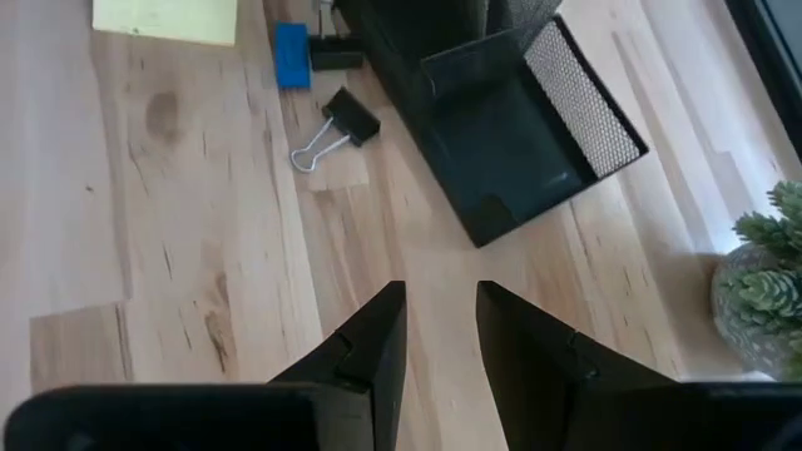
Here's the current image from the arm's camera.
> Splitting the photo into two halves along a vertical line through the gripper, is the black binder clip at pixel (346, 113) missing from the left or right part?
right
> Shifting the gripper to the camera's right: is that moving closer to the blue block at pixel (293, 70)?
no
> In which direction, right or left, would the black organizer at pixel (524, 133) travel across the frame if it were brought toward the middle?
left
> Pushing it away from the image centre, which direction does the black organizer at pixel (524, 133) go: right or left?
right
